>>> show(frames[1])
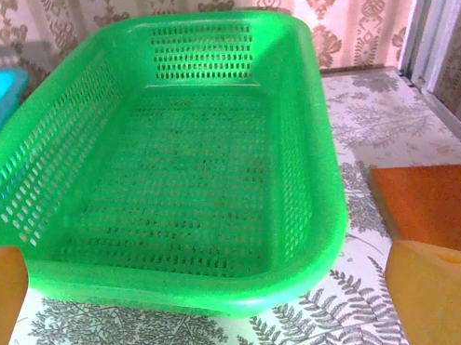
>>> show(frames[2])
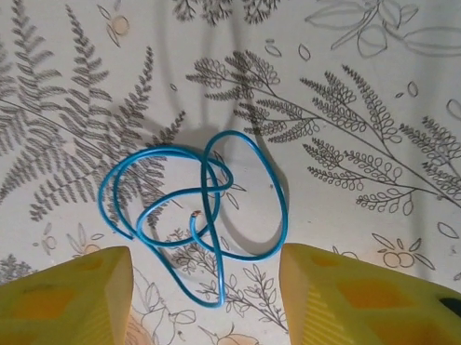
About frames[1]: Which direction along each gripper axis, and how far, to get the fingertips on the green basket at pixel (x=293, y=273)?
1.7in right; 2.8in down; 2.4in forward

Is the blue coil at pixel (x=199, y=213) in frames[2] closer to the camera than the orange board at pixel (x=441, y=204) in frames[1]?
yes

